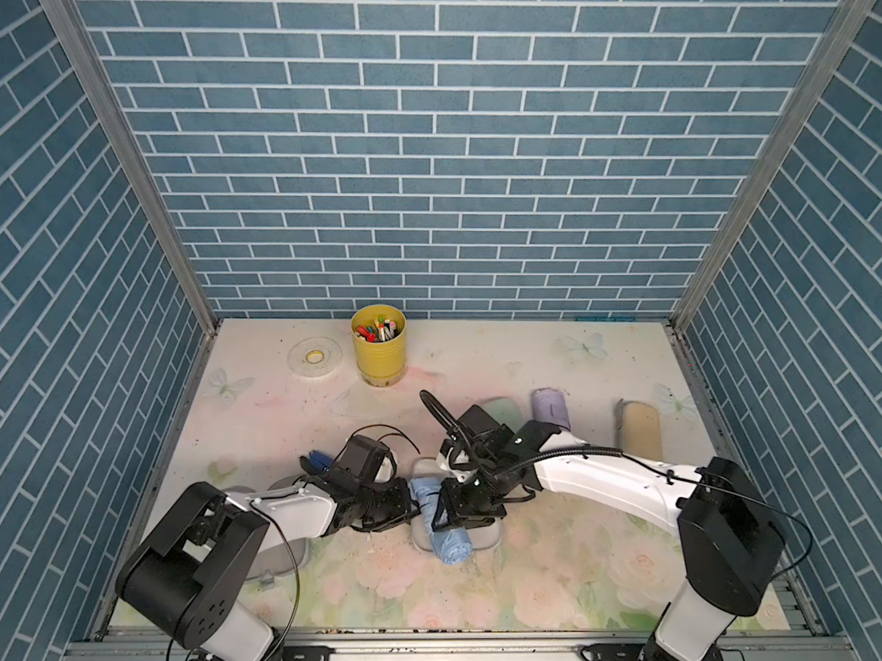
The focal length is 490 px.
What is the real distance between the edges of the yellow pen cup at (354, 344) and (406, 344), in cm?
10.6
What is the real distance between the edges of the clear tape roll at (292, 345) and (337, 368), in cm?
12.8
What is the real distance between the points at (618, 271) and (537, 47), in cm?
54.1
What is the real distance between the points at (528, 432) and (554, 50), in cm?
62.5
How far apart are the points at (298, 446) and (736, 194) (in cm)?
103.6
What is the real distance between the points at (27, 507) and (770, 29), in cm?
133.3
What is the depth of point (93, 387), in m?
0.838
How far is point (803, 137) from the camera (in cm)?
88.0
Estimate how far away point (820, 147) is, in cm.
83.6
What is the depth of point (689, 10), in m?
0.764
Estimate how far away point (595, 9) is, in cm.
75.6
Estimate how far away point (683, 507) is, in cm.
47.6
